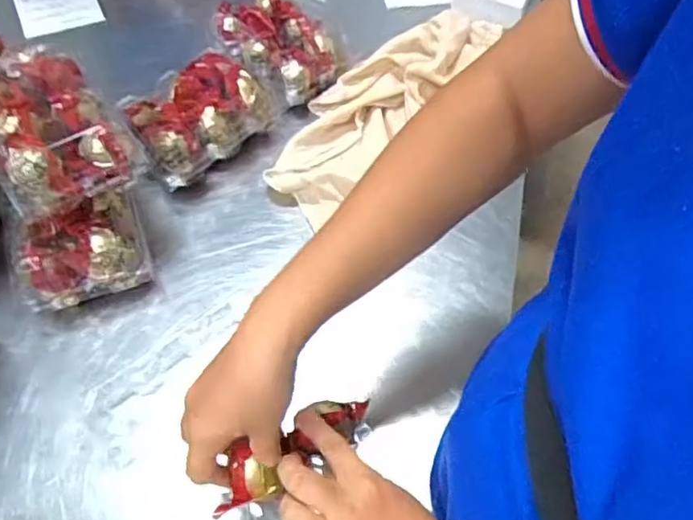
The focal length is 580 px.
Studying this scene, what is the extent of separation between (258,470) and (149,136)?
0.36m

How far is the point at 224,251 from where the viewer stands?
2.041 feet

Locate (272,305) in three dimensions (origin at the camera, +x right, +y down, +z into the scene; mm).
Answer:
(-44, 28, 357)

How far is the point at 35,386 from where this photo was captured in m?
0.53

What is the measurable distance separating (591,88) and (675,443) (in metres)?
0.21

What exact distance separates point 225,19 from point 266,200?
0.763 ft

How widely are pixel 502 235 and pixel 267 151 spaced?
0.942 feet

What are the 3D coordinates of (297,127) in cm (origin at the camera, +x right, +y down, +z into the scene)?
(-5.7, -15.7, 70.8)

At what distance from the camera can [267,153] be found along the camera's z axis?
69.0 centimetres

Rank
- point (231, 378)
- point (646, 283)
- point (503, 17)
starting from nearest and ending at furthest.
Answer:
1. point (646, 283)
2. point (231, 378)
3. point (503, 17)

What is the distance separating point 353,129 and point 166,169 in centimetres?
21.6

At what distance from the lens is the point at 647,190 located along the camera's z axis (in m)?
0.22

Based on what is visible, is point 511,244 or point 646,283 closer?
point 646,283

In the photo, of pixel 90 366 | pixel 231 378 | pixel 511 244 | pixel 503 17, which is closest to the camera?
pixel 231 378

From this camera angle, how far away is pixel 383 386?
1.759ft

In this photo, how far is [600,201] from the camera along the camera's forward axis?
0.24m

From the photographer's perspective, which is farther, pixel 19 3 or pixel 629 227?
pixel 19 3

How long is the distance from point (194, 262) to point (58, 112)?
0.591ft

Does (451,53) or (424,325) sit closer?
(424,325)

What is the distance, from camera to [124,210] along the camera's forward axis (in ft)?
1.96

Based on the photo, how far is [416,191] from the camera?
1.165 feet

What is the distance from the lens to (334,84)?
0.71m

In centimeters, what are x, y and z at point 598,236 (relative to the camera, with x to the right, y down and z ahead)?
(10.8, -1.0, 24.2)
